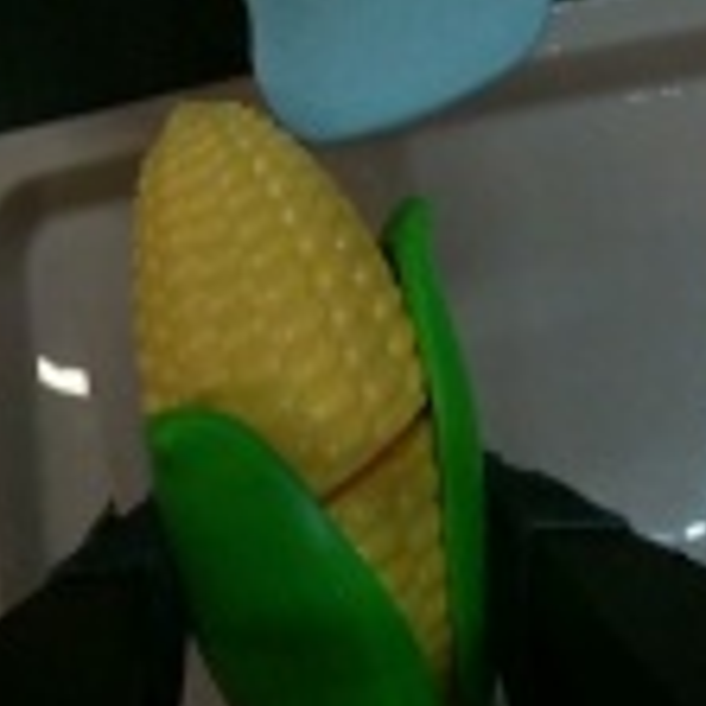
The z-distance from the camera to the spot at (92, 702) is 0.087 metres.
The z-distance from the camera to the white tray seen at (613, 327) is 0.181 metres.
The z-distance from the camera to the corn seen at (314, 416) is 0.110 metres.
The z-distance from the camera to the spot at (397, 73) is 0.125 metres.
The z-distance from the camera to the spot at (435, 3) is 0.125 metres.
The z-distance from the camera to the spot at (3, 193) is 0.173 metres.
